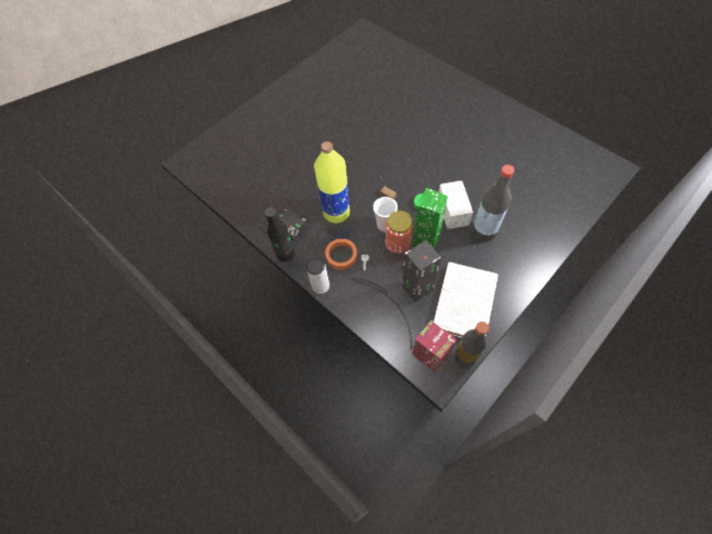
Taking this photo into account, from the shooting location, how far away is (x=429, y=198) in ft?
4.050

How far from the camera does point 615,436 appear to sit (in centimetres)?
178.5

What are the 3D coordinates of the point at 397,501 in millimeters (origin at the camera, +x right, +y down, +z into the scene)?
(158, 885, 1713)

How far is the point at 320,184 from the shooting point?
4.330ft

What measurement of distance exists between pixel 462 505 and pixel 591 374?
0.765m

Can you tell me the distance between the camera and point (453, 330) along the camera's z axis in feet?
4.147

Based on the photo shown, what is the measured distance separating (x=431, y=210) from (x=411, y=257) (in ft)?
0.478

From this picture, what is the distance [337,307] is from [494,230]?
526 mm

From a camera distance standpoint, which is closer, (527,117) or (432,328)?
(432,328)

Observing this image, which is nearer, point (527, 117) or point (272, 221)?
point (272, 221)

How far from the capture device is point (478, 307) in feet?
4.243

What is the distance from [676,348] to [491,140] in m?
1.237

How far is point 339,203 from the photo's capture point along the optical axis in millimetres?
1392

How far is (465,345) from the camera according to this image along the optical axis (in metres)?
1.126

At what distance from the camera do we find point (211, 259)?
2.243 m

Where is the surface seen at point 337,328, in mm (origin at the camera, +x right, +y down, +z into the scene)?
(-83, 279, 2046)

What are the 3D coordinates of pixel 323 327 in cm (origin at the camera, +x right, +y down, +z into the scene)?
(-14.8, 27.4, 205.1)

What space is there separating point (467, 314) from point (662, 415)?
114.8 cm

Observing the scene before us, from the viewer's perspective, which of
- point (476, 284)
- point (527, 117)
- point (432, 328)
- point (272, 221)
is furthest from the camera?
point (527, 117)

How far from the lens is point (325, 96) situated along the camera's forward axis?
1.757 m

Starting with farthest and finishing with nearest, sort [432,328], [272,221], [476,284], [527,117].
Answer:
1. [527,117]
2. [476,284]
3. [272,221]
4. [432,328]

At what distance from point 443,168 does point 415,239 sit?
0.342 m

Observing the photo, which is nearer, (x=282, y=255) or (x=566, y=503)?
(x=282, y=255)
